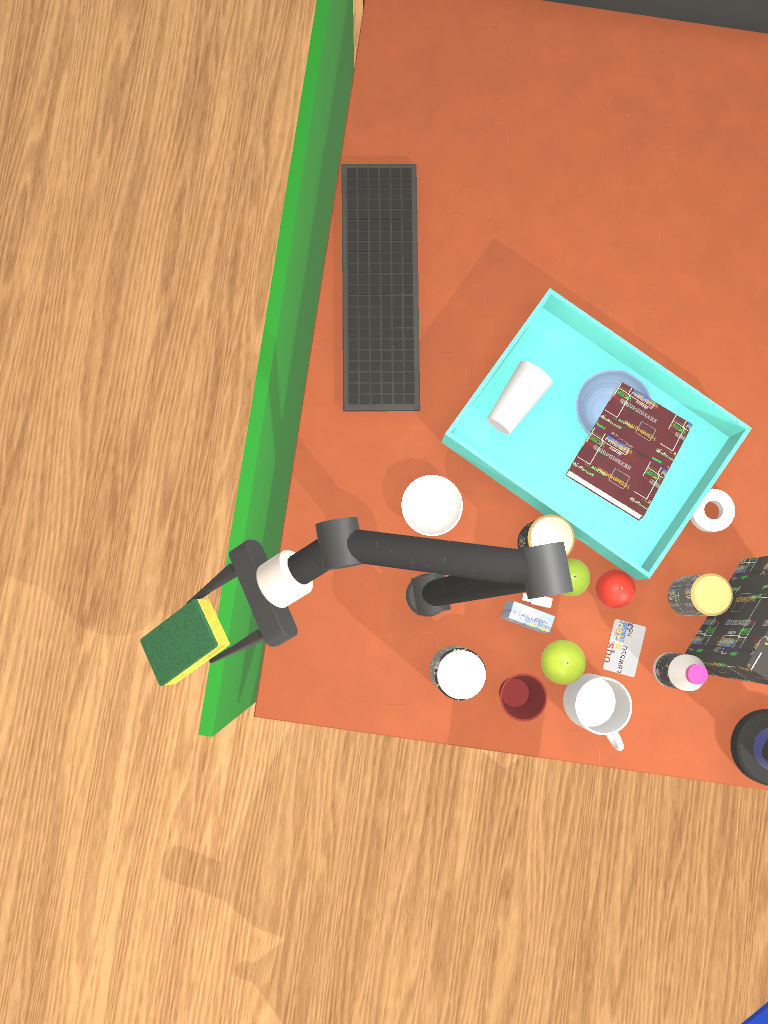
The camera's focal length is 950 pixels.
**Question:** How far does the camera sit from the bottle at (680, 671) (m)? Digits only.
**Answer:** 1.47

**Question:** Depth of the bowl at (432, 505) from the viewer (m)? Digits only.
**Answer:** 1.60

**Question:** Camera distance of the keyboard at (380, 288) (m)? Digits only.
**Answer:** 1.62

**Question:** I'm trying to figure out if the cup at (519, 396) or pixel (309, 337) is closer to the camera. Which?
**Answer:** cup at (519, 396)

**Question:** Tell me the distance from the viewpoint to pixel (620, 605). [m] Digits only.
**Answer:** 1.54

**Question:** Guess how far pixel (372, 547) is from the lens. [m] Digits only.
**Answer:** 1.14

